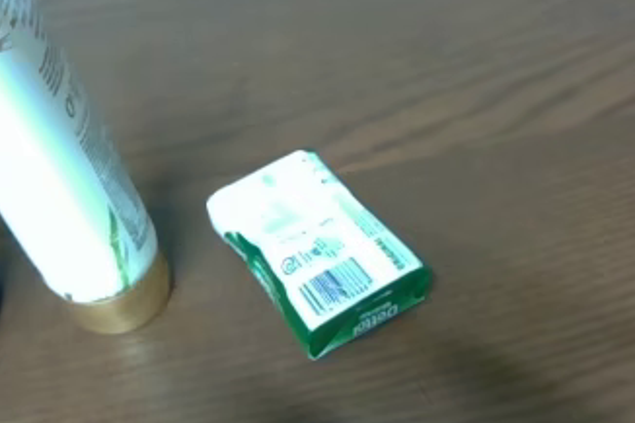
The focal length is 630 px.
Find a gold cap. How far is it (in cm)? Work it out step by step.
Pixel: (117, 314)
Edge pixels: (82, 326), (169, 278)
Span in pixels = √((169 − 82)² + (326 − 278)²) = 99 px
Actual span ≈ 4.1 cm
Depth = focal length × actual span ÷ span in pixels = 630 × 4.1 ÷ 99 = 26.1 cm
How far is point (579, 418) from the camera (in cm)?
21.8
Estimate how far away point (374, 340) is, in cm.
25.0
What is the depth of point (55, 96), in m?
0.195
